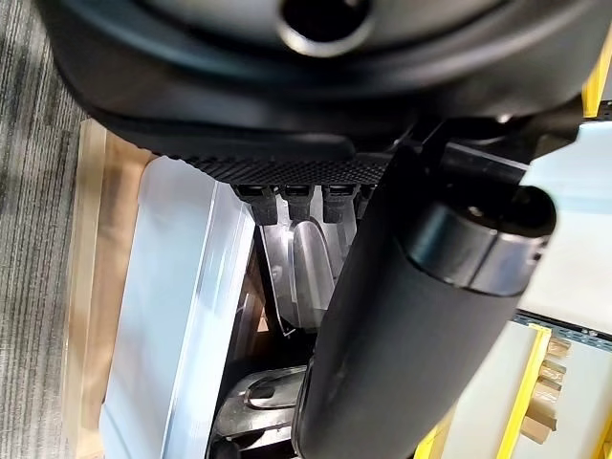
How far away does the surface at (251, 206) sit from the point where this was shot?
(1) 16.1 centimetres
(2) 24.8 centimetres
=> (1)
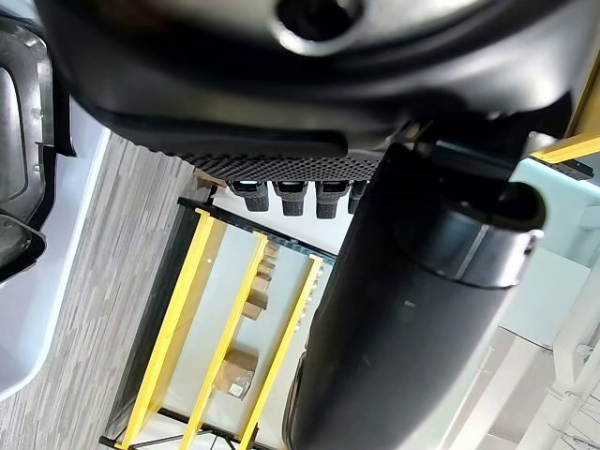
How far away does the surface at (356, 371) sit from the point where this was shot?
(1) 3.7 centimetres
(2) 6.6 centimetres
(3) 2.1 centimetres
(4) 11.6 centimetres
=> (2)
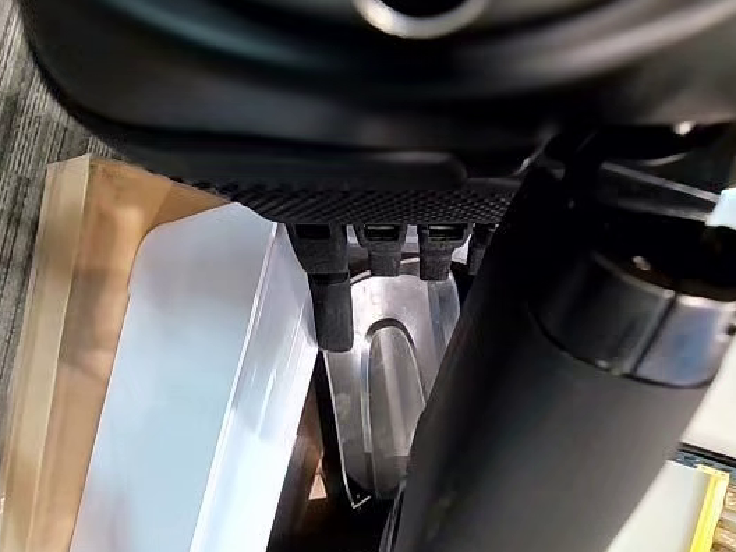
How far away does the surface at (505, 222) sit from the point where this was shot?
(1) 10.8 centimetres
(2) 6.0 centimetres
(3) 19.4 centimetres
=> (2)
